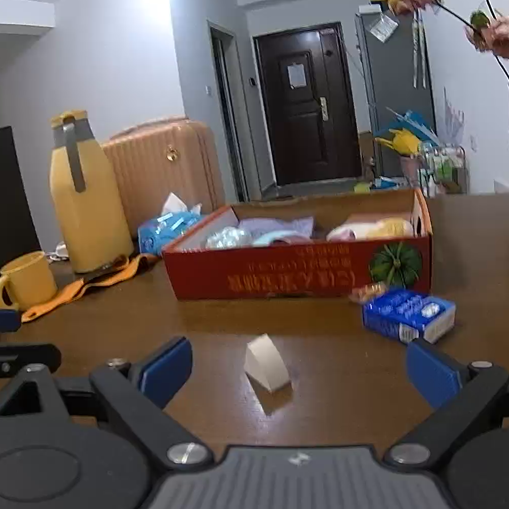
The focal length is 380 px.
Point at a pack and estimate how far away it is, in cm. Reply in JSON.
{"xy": [407, 314], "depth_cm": 32.6}
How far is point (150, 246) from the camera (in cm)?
66.0
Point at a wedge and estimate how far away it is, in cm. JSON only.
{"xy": [267, 365], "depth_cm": 27.6}
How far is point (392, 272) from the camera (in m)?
0.40
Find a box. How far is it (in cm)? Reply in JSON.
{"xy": [300, 273], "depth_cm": 43.0}
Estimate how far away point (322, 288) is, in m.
0.43
